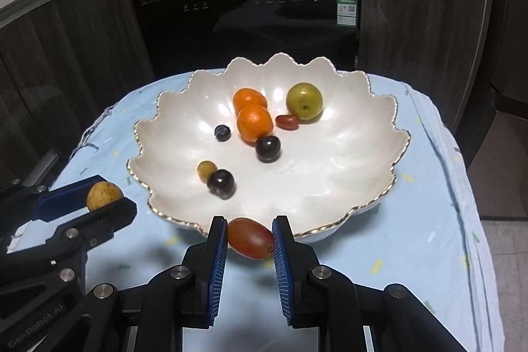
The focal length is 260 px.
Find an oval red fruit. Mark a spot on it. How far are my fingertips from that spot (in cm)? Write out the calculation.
Where the fingertips would meet: pixel (251, 224), depth ≈ 12.9 cm
Oval red fruit: pixel (249, 237), depth ≈ 11.8 cm
Ahead = object depth − fingertip depth = 11.8 − 12.9 = -1.1 cm
Right of the fingertips ≈ -0.1 cm
Down from the fingertips ≈ 0.3 cm
Straight-line distance = √(ahead² + right² + down²) = √((-1.1)² + (-0.1)² + 0.3²) = 1.1 cm
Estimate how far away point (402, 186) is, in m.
0.238
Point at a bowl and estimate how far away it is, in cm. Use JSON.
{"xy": [350, 159], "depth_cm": 26.7}
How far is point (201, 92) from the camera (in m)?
0.342
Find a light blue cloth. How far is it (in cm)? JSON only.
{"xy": [432, 241], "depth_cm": 18.6}
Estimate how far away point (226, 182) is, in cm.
25.1
